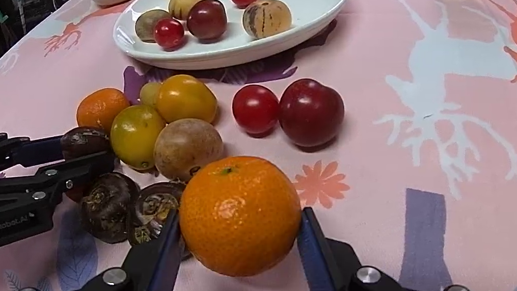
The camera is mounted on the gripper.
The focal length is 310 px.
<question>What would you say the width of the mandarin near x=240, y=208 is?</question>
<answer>I'd put it at 1.7 inches.</answer>
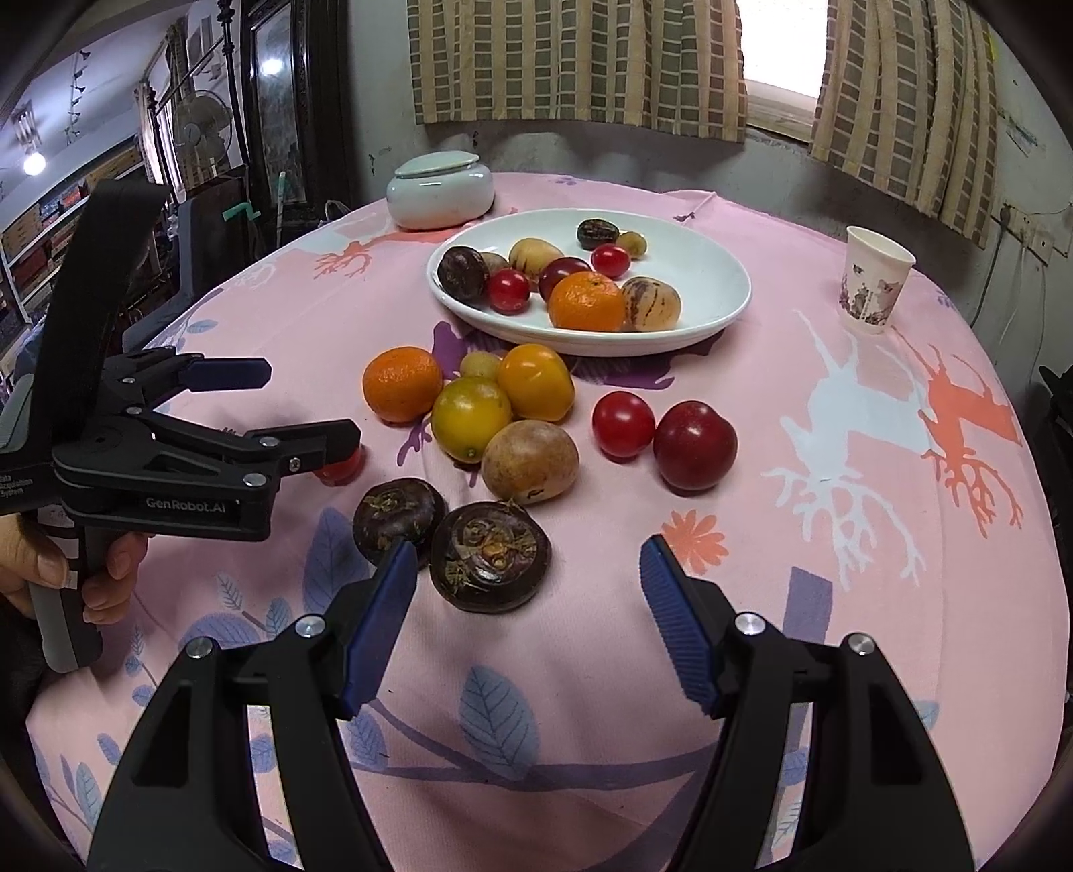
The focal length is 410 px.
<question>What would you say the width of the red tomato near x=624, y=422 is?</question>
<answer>I'd put it at 1.2 inches.</answer>
